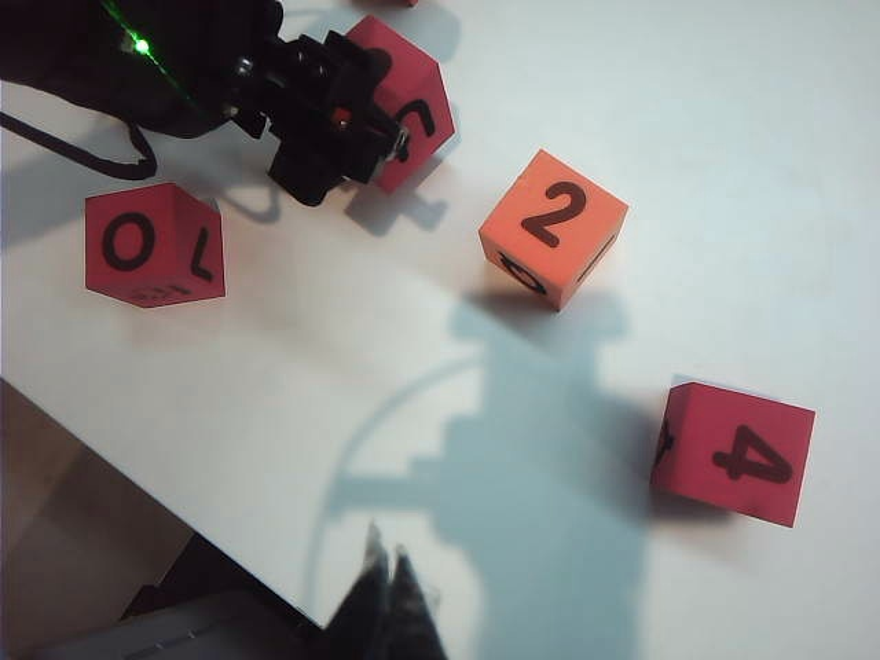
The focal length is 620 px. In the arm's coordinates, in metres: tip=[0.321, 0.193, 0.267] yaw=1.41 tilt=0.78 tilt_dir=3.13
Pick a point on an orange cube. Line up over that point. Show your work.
Orange cube: pixel (554, 223)
Going straight down, the gripper lands at: (498, 498)
Offset right in the image ≈ 0.030 m
Offset up in the image ≈ 0.128 m
Image right, in the arm's axes = (cos(yaw), sin(yaw)) = (cos(1.41), sin(1.41)) = (0.160, 0.987)
Image up, in the arm's axes = (-sin(yaw), cos(yaw)) = (-0.987, 0.160)
Move = offset right × image right + offset up × image up = 0.030 × (0.160, 0.987) + 0.128 × (-0.987, 0.160) = (-0.122, 0.050) m
New position = tip + move = (0.321, 0.193) + (-0.122, 0.050) = (0.199, 0.243) m
Distance to move = √((-0.122)² + 0.050²) = 0.132 m
Lined up already (within 0.02 m)? 0.132 ≥ 0.02, so no
